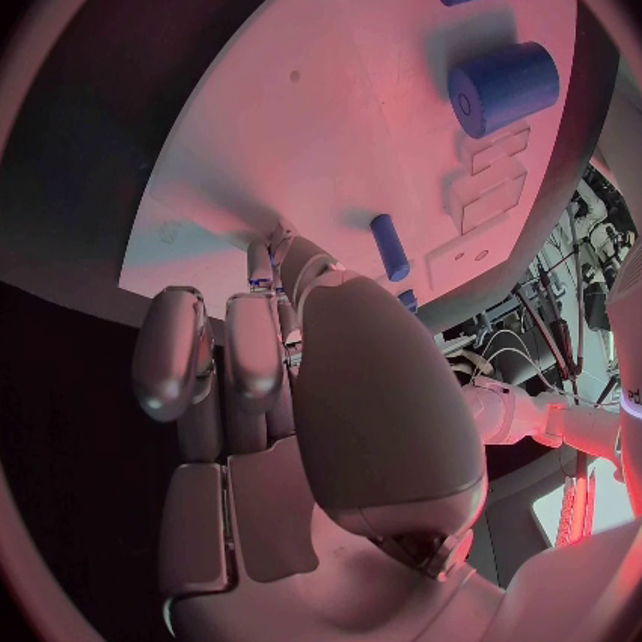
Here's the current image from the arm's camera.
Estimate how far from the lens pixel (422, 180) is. ~12.0 cm
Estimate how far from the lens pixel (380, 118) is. ~8.2 cm
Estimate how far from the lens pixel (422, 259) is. ~21.1 cm
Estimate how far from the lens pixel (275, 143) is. ~8.6 cm
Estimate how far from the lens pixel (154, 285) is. ~14.5 cm
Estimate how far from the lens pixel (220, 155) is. ~8.2 cm
